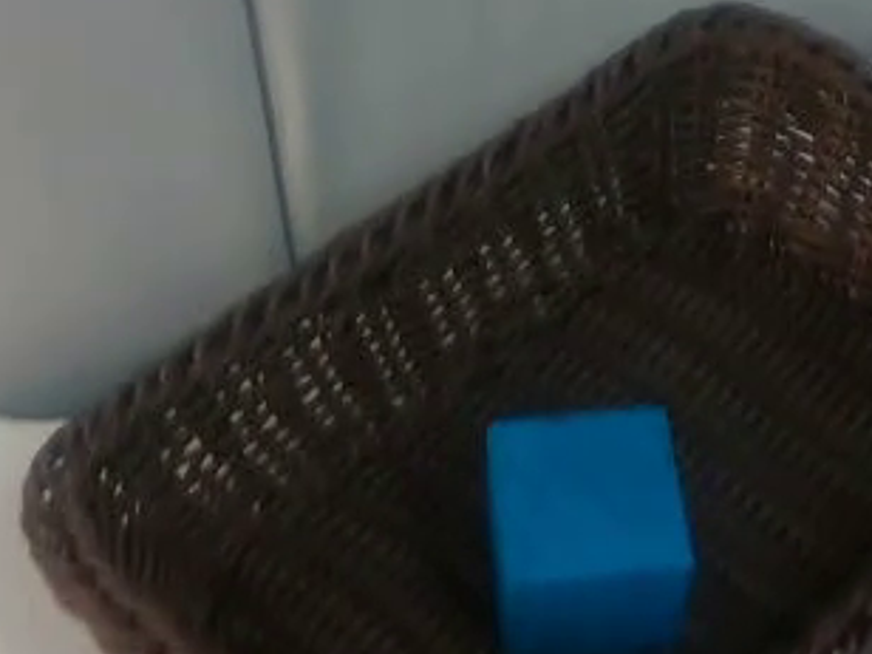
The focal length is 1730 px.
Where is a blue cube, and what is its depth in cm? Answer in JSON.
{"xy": [587, 494], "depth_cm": 45.4}
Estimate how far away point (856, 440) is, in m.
0.533
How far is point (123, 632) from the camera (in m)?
0.425
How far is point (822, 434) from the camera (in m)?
0.534
